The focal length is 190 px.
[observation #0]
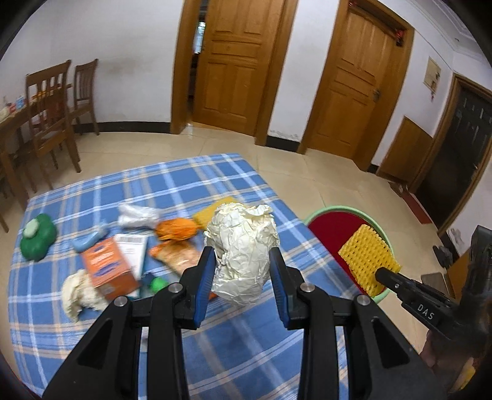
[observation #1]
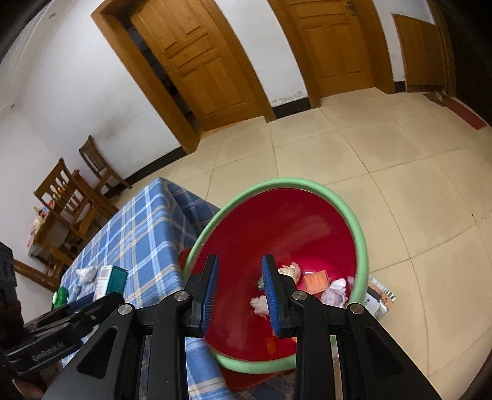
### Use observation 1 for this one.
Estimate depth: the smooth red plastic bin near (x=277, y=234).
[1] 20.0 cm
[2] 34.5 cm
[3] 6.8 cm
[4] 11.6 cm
[2] 34.5 cm

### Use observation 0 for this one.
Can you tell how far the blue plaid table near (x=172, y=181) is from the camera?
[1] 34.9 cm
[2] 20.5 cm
[1] 34.9 cm

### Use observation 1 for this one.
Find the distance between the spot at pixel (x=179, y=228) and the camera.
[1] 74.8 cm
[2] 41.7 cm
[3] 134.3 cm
[2] 41.7 cm

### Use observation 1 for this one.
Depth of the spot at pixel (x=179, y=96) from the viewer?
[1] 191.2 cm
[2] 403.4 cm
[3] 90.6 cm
[1] 191.2 cm

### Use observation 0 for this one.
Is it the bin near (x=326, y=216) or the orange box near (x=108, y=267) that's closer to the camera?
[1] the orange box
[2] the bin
[1] the orange box

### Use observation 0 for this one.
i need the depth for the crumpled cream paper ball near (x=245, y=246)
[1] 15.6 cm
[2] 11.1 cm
[2] 11.1 cm

